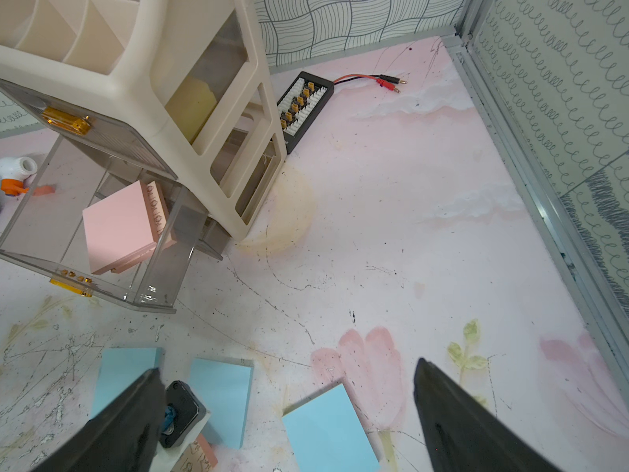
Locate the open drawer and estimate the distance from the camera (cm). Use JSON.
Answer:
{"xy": [165, 252], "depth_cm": 22.9}

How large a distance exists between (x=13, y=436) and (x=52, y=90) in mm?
410

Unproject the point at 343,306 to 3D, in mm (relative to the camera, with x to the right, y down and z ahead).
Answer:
(34, 83, 342)

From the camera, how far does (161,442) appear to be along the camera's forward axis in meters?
0.186

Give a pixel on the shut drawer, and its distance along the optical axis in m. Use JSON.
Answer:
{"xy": [96, 134], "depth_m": 0.213}

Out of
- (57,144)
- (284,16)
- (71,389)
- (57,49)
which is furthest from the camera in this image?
(284,16)

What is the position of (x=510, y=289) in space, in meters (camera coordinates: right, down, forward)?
(0.229, 0.058, 0.341)

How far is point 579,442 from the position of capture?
11.39 inches

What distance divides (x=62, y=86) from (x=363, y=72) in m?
0.447

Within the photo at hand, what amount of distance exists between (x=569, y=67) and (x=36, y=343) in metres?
0.808

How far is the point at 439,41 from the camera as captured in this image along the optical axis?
491 mm

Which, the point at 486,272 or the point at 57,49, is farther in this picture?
the point at 486,272

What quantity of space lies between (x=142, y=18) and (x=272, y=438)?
1.211 ft

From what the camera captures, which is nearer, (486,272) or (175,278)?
(175,278)

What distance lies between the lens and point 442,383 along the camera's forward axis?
86mm

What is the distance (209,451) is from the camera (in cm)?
26.8

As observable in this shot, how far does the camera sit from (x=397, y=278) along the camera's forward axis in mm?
351

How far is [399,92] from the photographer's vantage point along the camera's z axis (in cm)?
45.2

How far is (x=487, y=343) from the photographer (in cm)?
32.2
